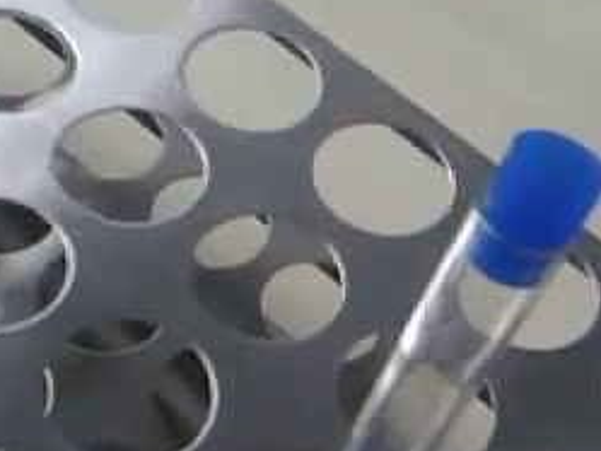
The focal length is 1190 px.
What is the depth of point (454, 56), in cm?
32.9
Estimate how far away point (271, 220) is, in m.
0.166
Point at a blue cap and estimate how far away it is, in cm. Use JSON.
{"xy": [549, 186], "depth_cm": 13.3}
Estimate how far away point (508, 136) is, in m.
0.314
